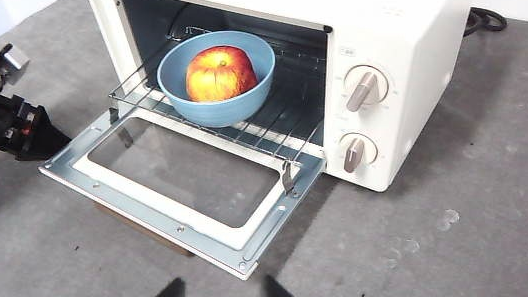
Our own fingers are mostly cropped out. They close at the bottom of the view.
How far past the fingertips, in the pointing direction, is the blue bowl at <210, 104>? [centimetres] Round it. Approximately 32 centimetres.
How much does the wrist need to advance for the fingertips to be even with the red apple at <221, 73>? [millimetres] Roughly 340 millimetres.
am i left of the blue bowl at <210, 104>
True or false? false
